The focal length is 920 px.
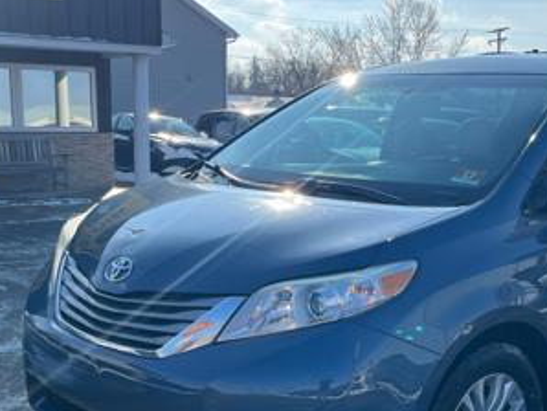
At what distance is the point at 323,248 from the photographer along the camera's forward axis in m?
3.19

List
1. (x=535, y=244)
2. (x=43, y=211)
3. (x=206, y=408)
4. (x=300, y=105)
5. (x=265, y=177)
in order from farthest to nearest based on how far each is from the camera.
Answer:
(x=43, y=211), (x=300, y=105), (x=265, y=177), (x=535, y=244), (x=206, y=408)

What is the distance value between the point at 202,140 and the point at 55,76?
207 inches

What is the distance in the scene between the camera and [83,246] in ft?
12.6

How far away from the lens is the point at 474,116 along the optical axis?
162 inches

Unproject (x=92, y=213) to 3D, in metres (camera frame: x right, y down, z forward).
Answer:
(-0.80, 0.04, 4.19)

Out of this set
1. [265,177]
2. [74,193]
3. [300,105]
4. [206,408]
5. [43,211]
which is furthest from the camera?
[74,193]

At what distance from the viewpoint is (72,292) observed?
12.0 ft

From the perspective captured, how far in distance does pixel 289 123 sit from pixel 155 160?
50.9ft

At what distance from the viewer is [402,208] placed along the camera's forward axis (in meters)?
3.51

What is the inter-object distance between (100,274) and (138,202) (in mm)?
646

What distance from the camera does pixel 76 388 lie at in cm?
338

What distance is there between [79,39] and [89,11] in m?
0.49

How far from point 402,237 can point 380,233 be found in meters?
0.08

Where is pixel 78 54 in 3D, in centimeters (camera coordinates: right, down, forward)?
(-350, -271, 1709)

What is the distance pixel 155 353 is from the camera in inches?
123

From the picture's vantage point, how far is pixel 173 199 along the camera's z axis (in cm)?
400

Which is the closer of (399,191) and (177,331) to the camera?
(177,331)

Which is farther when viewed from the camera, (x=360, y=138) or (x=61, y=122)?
(x=61, y=122)

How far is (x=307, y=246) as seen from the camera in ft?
10.5

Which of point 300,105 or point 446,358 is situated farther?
point 300,105

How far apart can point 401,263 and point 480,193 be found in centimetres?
59

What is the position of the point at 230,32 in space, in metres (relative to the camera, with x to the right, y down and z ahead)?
(-1.59, -6.51, 35.44)
